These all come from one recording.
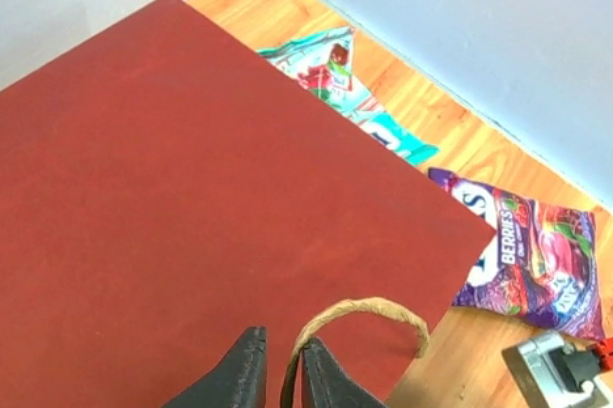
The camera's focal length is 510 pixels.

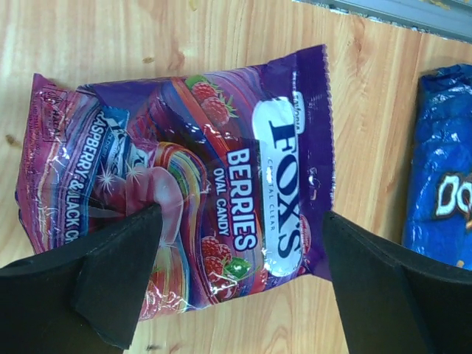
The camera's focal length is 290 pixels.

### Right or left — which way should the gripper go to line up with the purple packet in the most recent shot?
left

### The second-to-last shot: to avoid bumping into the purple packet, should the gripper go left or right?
left

